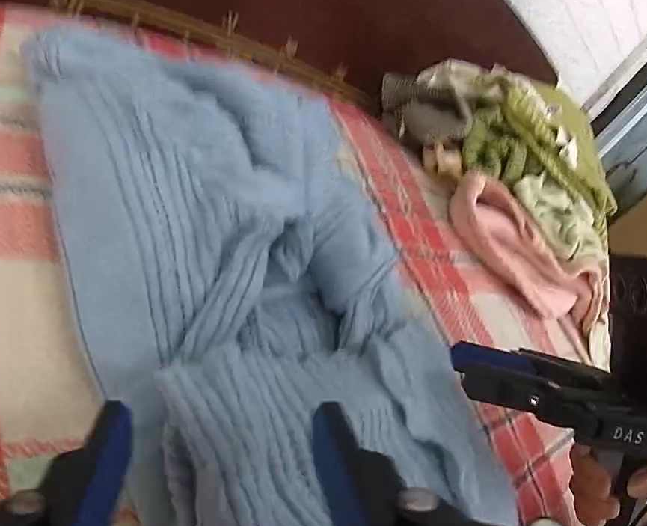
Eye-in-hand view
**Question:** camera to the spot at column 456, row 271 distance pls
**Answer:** about 43.5 centimetres

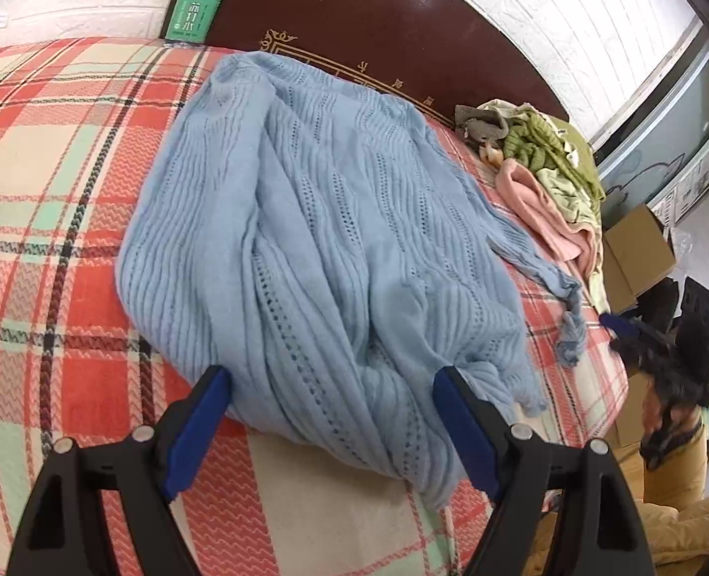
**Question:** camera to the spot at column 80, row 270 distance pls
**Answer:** about 10.5 centimetres

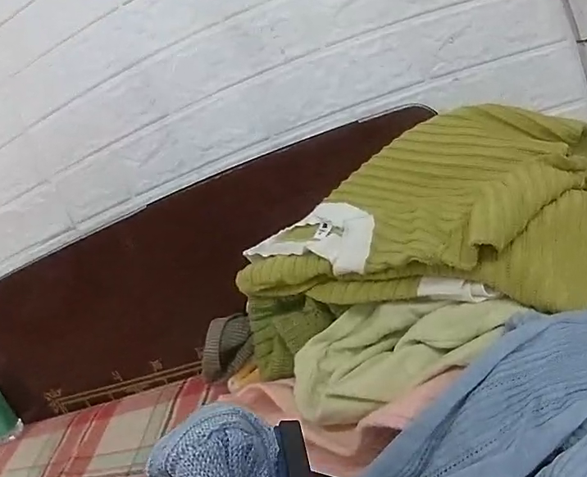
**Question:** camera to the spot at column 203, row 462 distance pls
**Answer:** about 8.9 centimetres

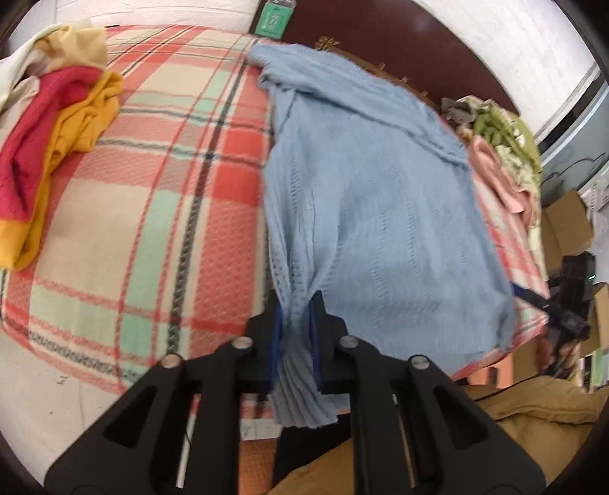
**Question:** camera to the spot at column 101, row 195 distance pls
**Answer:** about 11.9 centimetres

